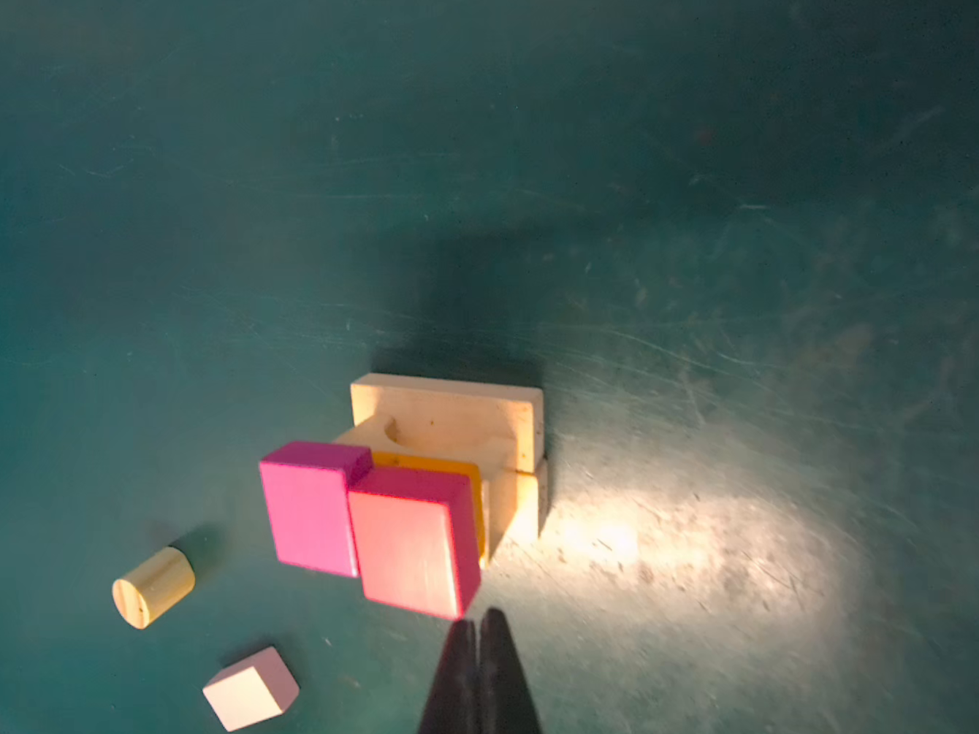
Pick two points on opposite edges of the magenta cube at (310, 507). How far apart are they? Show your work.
Real size ≈ 3.2 cm
Opposite edges: (303, 566), (319, 443)
Size in the image = √((319 - 303)² + (566 - 443)²) = 124 px
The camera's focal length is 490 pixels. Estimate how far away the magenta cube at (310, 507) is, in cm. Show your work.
Depth = focal length · real size / size in the image = 490 · 3.2 / 124 = 12.6 cm
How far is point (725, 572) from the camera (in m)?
0.168
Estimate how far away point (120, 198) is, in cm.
24.3
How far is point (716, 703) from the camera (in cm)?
18.1
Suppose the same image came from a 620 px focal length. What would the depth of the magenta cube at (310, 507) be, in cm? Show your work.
Depth = focal length · real size / size in the image = 620 · 3.2 / 124 = 16.0 cm
